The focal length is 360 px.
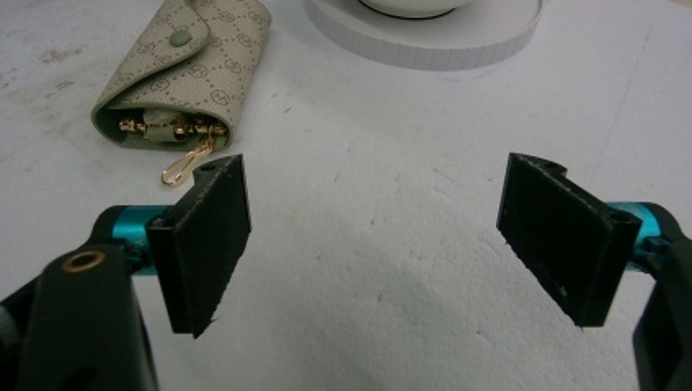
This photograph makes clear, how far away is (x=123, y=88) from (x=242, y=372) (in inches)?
4.94

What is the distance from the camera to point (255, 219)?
0.15m

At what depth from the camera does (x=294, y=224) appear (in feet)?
0.49

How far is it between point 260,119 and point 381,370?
0.13 m

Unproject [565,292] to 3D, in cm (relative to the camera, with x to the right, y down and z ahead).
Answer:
(5.3, 2.3, 8.4)

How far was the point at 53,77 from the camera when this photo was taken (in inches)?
7.80

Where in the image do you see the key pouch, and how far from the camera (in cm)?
[183,69], 16.6 cm

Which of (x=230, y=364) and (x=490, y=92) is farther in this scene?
(x=490, y=92)

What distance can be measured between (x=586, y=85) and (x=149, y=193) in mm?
248

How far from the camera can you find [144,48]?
0.557ft

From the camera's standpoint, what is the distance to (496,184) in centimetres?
16.7

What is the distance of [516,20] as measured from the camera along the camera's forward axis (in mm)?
228

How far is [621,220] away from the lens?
7.2 centimetres

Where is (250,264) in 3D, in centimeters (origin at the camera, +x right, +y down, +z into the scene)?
(-3.7, 2.7, 13.9)

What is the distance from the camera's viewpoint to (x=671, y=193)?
16.8 centimetres

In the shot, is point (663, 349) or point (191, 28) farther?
point (191, 28)

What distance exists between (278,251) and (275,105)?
0.287 feet
